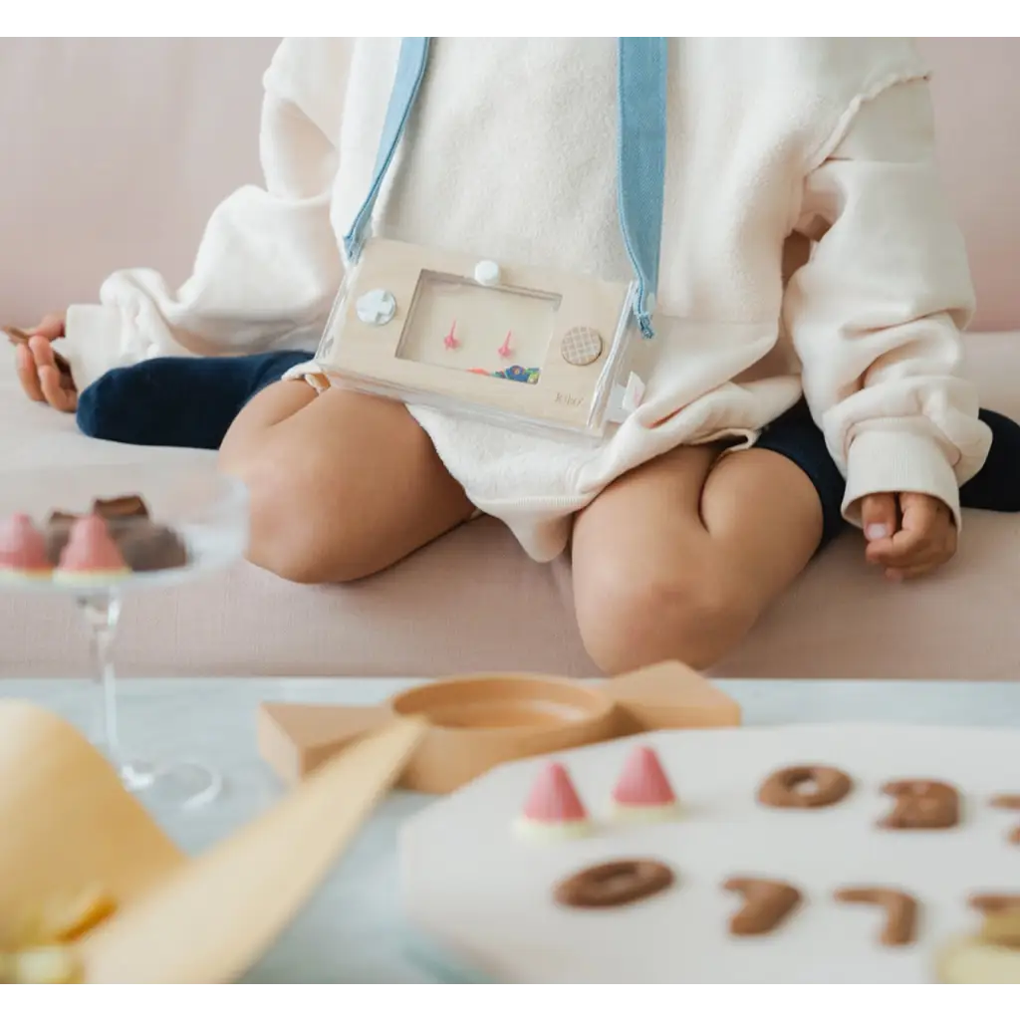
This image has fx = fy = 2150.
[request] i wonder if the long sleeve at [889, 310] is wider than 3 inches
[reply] yes
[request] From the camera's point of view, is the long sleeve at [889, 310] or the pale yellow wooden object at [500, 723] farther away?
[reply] long sleeve
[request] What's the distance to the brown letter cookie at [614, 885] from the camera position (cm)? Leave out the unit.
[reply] 66.7
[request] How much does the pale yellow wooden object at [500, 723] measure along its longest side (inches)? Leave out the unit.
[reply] 7.1
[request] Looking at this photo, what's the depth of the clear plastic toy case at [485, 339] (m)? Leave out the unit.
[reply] 1.225
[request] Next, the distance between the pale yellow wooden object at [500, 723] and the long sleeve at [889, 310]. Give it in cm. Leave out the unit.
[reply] 46.0
